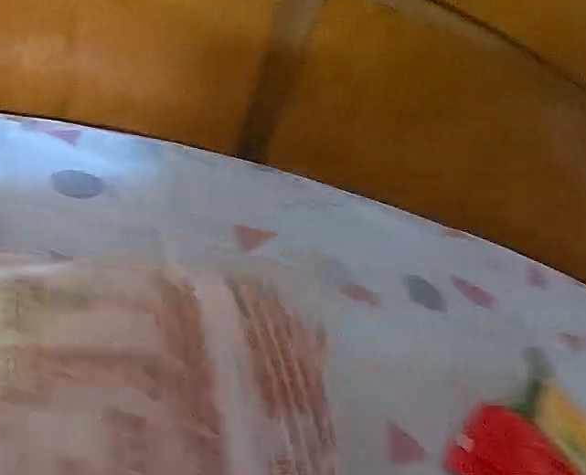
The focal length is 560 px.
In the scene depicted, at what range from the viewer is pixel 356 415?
260mm

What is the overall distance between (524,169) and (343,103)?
0.561ft

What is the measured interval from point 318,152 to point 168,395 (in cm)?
35.7

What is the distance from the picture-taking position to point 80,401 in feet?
0.293

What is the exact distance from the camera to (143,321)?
10.5 centimetres

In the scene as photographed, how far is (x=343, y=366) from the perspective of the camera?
280 millimetres

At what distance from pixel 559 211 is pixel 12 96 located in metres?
0.469

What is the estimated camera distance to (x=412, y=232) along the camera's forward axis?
0.422 metres

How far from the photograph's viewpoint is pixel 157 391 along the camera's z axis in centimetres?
9.6

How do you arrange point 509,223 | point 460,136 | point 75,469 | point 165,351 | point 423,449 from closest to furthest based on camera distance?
point 75,469
point 165,351
point 423,449
point 460,136
point 509,223

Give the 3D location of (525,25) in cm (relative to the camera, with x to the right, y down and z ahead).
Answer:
(18.2, -16.9, 38.2)

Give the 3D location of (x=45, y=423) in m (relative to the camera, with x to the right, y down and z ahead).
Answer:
(-0.042, 0.031, 0.084)

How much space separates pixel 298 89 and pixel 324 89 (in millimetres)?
19

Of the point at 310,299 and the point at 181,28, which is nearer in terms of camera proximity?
the point at 310,299

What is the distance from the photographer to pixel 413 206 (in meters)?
0.476

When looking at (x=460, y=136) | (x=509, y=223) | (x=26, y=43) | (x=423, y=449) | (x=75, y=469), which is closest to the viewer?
(x=75, y=469)

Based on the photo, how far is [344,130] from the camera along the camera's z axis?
0.429 meters

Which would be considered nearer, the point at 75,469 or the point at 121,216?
the point at 75,469

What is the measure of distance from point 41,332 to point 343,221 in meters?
0.305

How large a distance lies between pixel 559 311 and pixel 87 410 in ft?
1.475

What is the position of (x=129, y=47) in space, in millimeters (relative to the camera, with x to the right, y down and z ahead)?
(-103, -138, 367)

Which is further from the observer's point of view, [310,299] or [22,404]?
[310,299]

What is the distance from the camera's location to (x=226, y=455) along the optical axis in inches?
3.67
